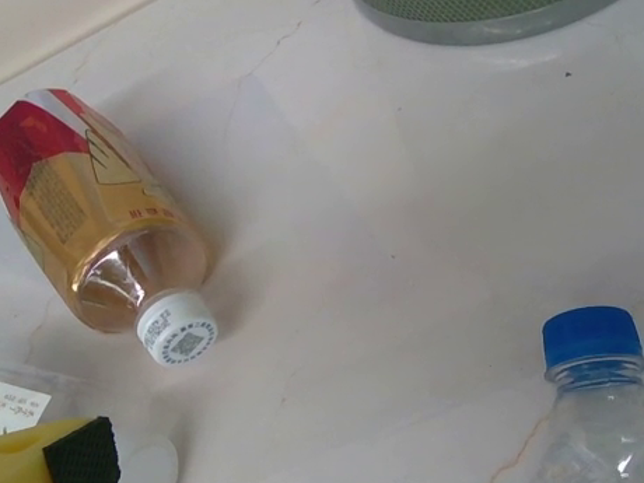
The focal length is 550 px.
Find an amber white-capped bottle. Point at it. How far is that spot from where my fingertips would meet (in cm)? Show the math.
Where the fingertips would meet: pixel (383, 448), depth ≈ 9.4 cm
Amber white-capped bottle: pixel (100, 231), depth ≈ 23.7 cm
Ahead = object depth − fingertip depth = 23.7 − 9.4 = 14.3 cm
Right of the fingertips ≈ -12.1 cm
Down from the fingertips ≈ -4.2 cm
Straight-line distance = √(ahead² + right² + down²) = √(14.3² + (-12.1)² + (-4.2)²) = 19.2 cm
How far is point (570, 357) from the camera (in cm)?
17.3
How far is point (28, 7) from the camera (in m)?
0.441
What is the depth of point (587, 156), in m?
0.243
